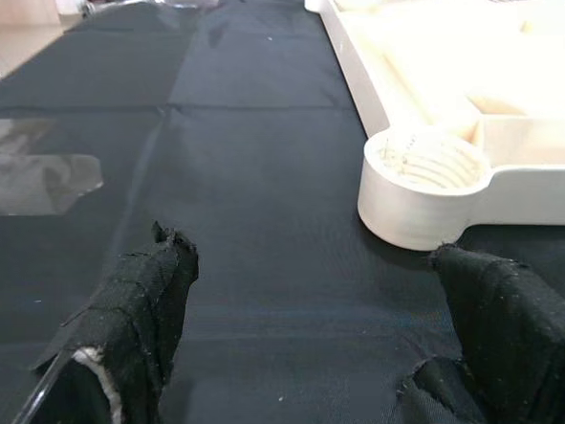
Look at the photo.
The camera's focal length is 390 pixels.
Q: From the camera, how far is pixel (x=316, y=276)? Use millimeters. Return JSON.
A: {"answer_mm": 168}
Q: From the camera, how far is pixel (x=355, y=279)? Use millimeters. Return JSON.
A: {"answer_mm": 167}
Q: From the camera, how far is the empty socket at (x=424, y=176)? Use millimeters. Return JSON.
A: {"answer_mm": 198}
